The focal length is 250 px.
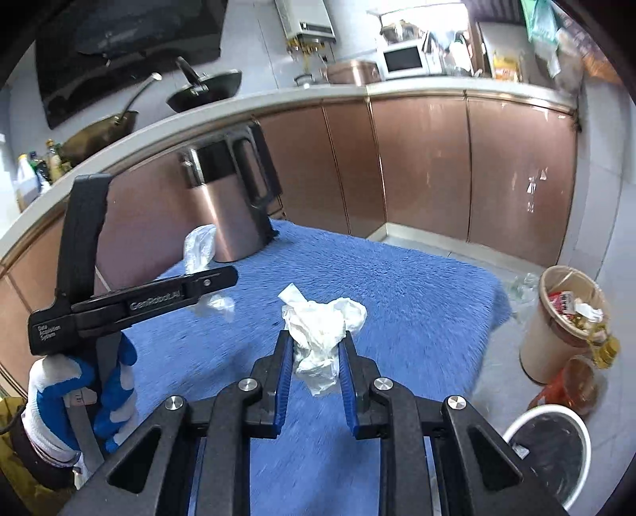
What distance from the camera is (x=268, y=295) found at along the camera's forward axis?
352 mm

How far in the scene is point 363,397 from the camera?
0.072 metres

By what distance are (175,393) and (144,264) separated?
0.433 meters

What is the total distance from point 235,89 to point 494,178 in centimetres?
107.1

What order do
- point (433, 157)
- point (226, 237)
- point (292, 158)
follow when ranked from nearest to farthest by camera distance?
point (226, 237) → point (292, 158) → point (433, 157)

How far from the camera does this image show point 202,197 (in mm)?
401

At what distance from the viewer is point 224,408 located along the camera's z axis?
65 mm

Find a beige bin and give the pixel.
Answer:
[557,318]

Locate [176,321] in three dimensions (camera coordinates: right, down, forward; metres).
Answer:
(-0.222, 0.074, 0.349)

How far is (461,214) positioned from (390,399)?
1.087 metres

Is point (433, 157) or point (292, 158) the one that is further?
point (433, 157)

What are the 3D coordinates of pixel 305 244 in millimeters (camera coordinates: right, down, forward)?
(-15, -58, 451)

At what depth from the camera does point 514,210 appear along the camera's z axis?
69.6cm

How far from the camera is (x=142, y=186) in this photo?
1.509ft

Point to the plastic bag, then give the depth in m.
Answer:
(201, 246), 0.214 m

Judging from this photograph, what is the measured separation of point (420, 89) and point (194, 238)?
100.5 cm

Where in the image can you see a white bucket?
(549,445)

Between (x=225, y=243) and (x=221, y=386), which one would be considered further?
(x=225, y=243)

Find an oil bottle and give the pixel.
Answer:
(576, 385)

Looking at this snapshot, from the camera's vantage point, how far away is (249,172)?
412mm

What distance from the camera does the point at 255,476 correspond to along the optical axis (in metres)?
0.149
